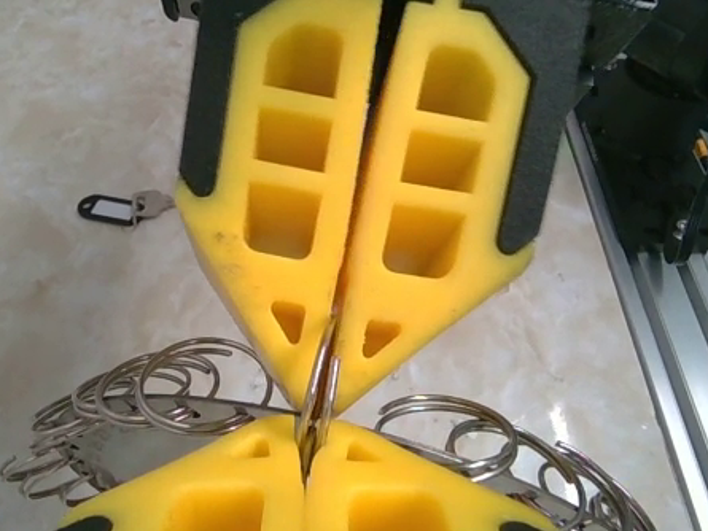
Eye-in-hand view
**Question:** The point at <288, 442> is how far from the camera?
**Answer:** About 3.3 inches

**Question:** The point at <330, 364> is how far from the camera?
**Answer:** About 3.6 inches

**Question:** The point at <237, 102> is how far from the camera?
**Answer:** About 3.5 inches

